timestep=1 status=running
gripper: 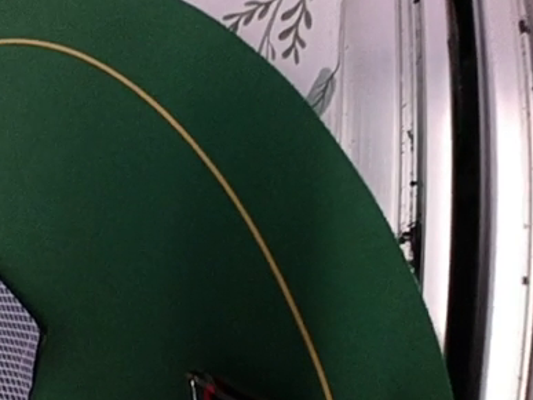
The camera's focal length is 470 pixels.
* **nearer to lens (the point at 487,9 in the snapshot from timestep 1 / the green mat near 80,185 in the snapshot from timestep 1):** The point at 487,9 in the snapshot from timestep 1.
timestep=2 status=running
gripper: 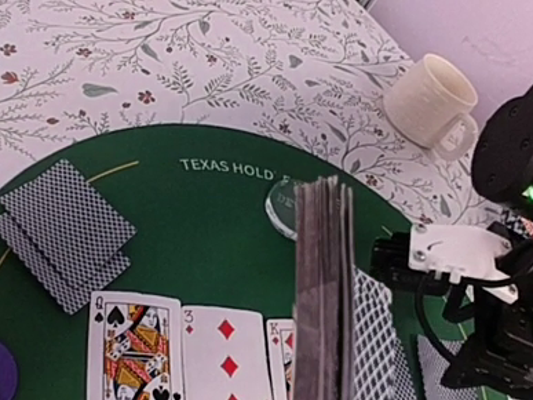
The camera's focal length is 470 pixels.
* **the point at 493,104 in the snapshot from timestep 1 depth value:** 5.0 inches.
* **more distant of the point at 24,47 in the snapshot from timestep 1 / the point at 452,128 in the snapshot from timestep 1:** The point at 24,47 in the snapshot from timestep 1.
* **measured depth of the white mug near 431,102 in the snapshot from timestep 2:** 20.6 inches.
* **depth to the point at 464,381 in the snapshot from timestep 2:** 11.8 inches.
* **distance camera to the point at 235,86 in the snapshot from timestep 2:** 18.9 inches.
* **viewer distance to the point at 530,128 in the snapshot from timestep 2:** 7.6 inches.
